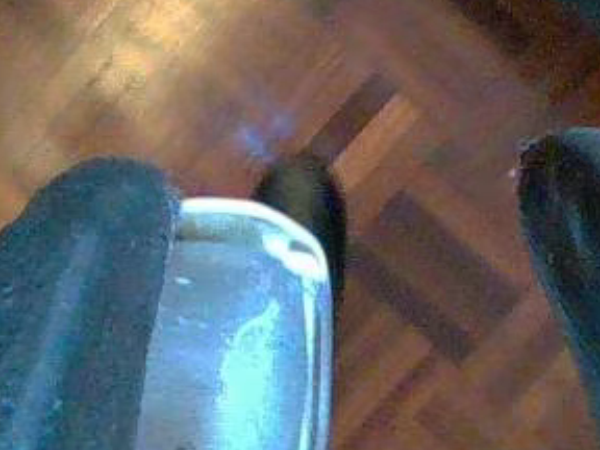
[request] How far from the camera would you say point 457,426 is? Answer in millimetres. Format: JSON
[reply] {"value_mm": 674}
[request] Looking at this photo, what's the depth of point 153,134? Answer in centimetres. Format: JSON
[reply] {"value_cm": 65}
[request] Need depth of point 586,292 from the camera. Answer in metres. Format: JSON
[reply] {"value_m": 0.09}
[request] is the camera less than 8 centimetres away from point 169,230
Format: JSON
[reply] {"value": false}
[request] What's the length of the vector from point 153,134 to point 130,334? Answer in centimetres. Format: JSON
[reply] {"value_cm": 58}
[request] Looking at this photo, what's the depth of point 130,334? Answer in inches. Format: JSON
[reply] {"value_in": 3}
